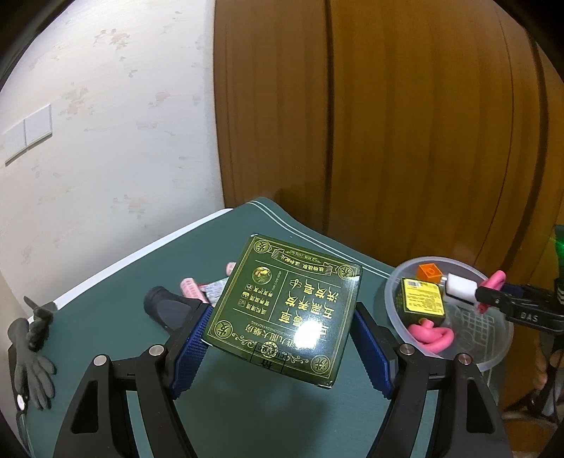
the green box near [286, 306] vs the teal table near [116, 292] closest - the green box
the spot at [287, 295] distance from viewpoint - 10 cm
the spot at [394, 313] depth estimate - 22 cm
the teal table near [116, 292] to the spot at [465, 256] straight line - 61 cm
